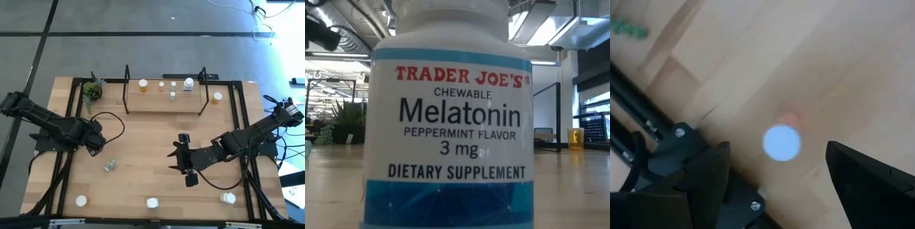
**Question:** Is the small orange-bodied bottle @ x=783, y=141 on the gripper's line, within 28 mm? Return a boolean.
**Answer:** True

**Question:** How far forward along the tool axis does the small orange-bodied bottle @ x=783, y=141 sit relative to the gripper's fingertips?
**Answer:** 36 mm.

